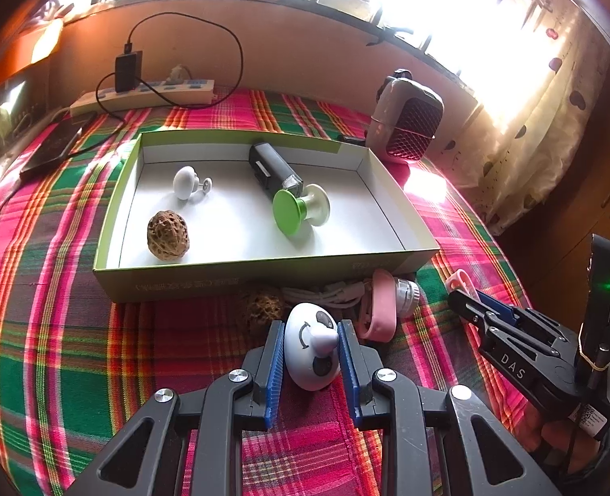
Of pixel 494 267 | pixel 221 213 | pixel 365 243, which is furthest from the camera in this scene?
pixel 494 267

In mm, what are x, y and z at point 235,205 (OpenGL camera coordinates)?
(-55, 35, -192)

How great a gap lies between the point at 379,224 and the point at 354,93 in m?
0.403

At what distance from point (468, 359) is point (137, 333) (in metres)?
0.248

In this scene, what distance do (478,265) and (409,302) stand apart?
184 mm

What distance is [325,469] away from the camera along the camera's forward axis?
0.092m

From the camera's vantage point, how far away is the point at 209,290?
0.437 feet

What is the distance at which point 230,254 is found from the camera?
0.162 metres

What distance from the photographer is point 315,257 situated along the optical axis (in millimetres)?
136

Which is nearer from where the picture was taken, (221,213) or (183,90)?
(221,213)

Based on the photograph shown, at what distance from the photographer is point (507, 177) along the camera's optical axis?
1.765 ft

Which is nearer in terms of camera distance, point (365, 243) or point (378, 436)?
point (378, 436)

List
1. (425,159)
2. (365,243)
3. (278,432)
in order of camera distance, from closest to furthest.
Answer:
(278,432) → (365,243) → (425,159)

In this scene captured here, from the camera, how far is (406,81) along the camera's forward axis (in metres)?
0.257

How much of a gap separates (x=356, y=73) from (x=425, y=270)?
0.454m

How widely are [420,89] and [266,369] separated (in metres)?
0.358

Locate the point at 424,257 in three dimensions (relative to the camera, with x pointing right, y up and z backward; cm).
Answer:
(9.7, -0.6, -18.6)

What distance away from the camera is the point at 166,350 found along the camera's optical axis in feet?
0.364

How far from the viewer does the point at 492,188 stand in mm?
601

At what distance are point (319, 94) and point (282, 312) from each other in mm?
499

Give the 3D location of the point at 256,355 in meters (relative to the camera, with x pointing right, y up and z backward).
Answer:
(-0.019, -0.042, -0.091)

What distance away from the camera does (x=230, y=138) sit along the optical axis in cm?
20.6

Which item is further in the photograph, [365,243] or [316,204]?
[365,243]
